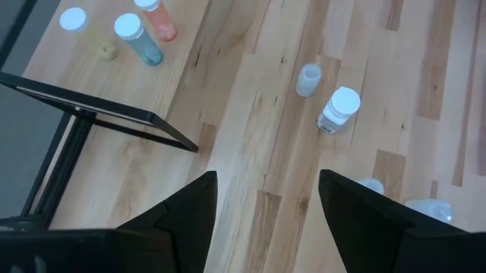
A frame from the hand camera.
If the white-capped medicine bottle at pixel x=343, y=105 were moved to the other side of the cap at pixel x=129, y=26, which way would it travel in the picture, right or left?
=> left
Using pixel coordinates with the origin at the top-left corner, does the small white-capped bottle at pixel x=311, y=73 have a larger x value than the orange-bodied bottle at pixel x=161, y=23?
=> yes
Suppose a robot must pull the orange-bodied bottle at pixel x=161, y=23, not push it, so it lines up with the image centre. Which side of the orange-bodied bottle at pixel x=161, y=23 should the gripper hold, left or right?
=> right
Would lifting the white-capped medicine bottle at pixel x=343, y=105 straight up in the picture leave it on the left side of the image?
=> no
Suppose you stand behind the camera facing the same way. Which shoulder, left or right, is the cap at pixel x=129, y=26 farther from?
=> right
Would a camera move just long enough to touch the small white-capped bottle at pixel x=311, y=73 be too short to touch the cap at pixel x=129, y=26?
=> no
